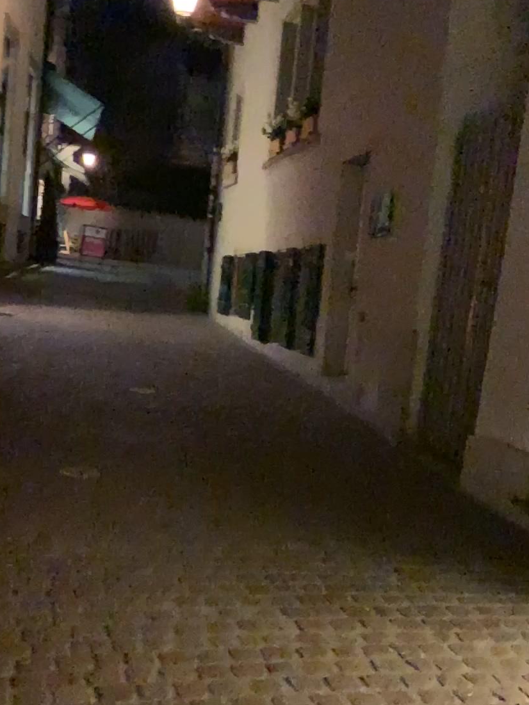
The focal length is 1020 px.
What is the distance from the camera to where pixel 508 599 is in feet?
12.3

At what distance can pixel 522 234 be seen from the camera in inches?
199

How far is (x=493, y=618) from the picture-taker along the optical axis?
11.6ft

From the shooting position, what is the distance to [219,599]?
351cm

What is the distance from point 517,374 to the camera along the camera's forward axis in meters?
4.94

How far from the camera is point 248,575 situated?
3.78 metres

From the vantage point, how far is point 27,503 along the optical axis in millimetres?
4469
